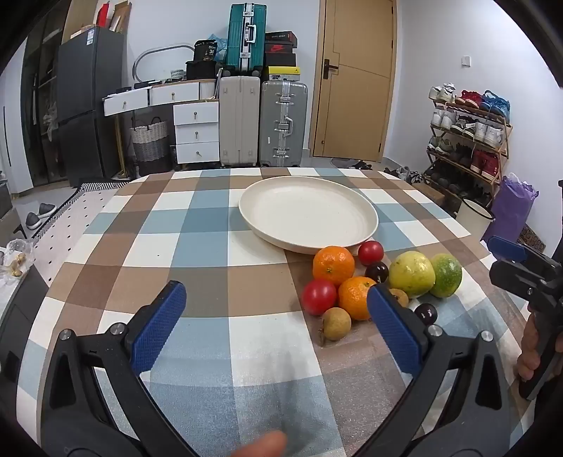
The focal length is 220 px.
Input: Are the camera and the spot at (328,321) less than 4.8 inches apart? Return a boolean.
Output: False
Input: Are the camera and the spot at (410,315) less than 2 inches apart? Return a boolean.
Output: False
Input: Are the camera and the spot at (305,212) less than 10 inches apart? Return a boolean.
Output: False
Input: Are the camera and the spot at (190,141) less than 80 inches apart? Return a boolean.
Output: True
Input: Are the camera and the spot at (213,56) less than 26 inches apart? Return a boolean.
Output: False
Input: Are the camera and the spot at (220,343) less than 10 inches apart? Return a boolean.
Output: True
